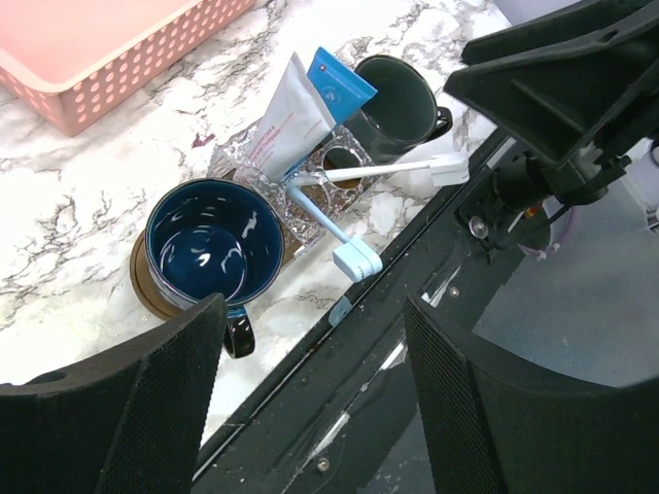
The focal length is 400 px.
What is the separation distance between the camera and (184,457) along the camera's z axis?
0.351 feet

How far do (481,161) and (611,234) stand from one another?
0.911 ft

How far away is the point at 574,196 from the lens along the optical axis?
0.445m

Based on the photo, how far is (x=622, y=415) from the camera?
1.64 inches

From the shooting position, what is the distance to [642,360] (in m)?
0.601

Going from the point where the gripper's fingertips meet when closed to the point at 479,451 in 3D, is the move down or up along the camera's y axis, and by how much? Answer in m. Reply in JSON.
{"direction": "down", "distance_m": 0.018}

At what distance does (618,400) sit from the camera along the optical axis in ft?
0.136

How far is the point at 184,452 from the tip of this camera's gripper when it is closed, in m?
0.064

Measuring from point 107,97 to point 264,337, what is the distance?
0.247 metres

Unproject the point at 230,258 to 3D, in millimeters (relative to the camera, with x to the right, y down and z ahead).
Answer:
(-85, 6, 335)

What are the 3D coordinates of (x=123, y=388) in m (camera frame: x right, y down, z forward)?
(-0.040, 0.026, 0.076)

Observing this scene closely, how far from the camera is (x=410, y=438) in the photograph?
0.410 meters

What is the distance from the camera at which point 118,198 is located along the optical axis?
1.145ft

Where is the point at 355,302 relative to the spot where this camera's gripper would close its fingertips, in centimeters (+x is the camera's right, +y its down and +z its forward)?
(3.1, 3.4, 27.9)

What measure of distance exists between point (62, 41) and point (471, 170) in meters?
0.480

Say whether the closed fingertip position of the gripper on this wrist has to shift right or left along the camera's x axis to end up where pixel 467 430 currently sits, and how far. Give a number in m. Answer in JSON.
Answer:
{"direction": "right", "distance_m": 0.033}

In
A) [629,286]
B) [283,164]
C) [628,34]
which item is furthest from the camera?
[629,286]

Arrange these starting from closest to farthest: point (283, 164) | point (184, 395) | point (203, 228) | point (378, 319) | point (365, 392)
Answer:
1. point (184, 395)
2. point (283, 164)
3. point (203, 228)
4. point (365, 392)
5. point (378, 319)

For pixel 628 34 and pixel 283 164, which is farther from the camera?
pixel 283 164

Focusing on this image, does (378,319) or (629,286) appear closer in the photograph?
(378,319)

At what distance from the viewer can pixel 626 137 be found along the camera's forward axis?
0.676 ft

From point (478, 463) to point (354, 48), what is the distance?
0.532m

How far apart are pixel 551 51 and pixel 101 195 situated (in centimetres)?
34.4

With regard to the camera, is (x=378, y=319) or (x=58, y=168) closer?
(x=58, y=168)

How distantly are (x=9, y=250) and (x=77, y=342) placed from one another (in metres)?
0.087

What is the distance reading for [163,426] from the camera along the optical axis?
9.4 cm

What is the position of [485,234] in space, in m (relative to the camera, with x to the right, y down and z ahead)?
(0.197, -0.023, 0.520)
